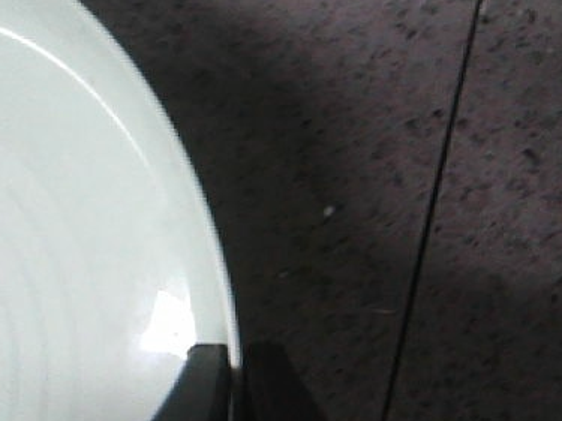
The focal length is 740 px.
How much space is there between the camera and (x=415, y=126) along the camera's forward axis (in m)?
0.192

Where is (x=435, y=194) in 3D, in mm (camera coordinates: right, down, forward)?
(39, -4, 189)

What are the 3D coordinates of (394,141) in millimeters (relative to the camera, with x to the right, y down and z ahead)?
(29, -18, 193)

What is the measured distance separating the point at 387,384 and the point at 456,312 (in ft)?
0.081

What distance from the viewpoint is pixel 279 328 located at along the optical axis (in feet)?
0.631

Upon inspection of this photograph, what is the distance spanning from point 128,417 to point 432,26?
0.409 feet

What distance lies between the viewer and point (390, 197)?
19.1 centimetres

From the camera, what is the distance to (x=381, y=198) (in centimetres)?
19.1

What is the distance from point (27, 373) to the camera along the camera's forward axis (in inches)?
5.50

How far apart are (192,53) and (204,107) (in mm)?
16

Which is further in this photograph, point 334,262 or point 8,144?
point 334,262

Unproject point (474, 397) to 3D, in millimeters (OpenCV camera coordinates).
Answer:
(46, 45, 181)

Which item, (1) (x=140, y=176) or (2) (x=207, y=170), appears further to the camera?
(2) (x=207, y=170)

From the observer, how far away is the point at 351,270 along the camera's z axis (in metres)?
0.190

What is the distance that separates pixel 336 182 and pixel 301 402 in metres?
0.104

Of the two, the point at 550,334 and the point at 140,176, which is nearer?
the point at 140,176

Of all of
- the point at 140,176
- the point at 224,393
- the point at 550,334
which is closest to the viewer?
the point at 224,393

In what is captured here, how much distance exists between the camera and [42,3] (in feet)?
0.465

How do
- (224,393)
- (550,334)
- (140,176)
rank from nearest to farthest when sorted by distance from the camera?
(224,393) < (140,176) < (550,334)

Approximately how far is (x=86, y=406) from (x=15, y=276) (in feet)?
0.095

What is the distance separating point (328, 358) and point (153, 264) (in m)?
0.070

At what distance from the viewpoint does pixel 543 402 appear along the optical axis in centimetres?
17.8

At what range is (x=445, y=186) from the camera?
7.41 inches
